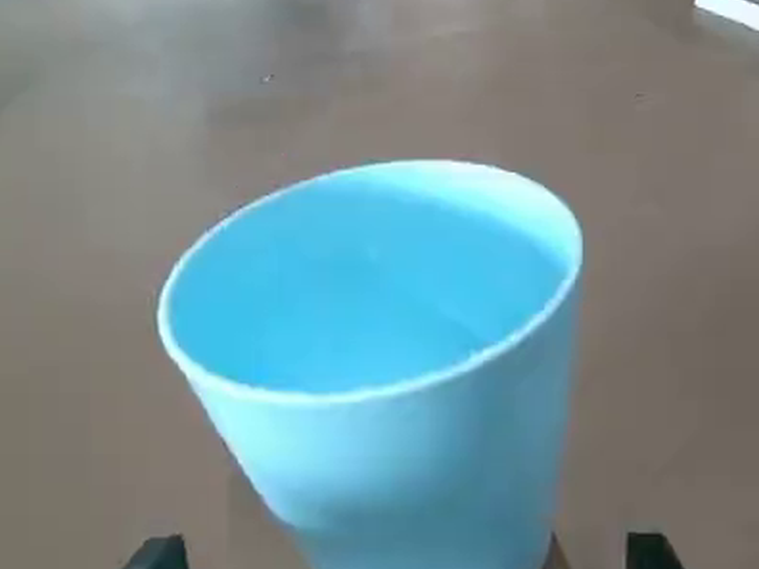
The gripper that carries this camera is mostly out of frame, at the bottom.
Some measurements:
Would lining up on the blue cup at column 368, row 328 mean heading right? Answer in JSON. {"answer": false}
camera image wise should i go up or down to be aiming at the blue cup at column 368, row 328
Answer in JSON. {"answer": "up"}
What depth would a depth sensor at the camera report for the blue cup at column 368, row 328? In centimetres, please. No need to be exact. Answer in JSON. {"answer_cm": 18}
